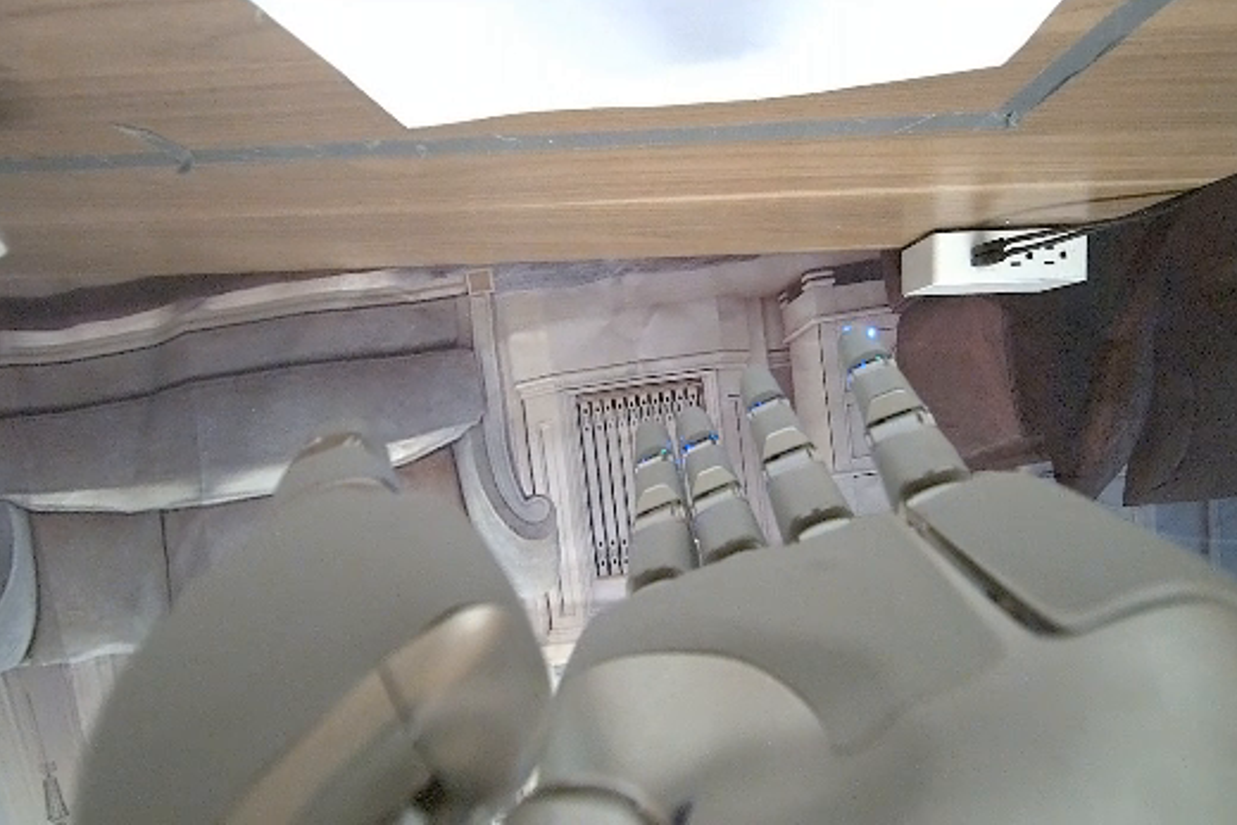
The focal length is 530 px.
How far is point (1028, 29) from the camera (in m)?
0.207
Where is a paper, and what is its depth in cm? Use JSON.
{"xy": [467, 43], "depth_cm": 20.7}
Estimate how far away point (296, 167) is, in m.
0.313
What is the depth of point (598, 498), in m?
0.579
